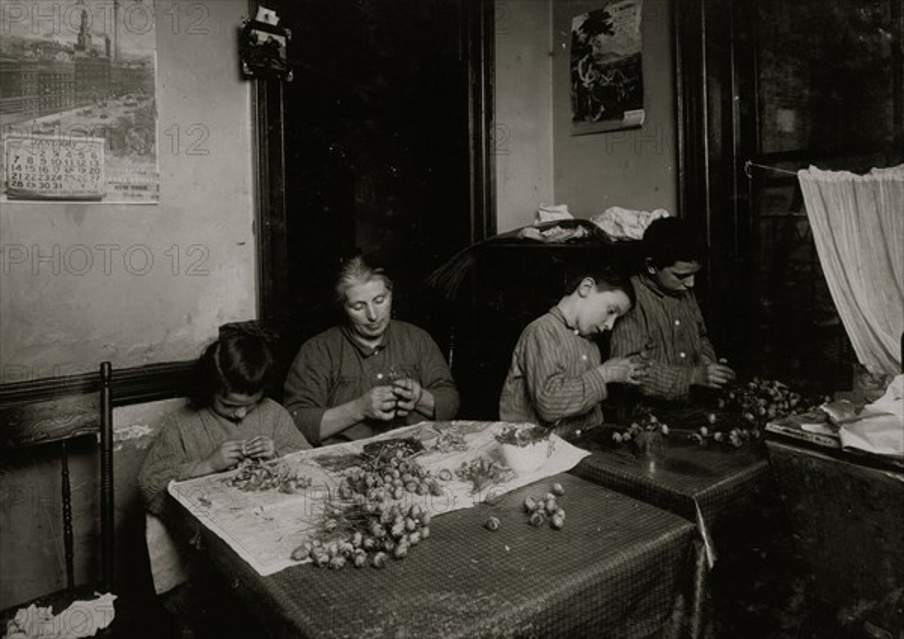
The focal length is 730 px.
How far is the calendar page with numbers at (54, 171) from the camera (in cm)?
271.3
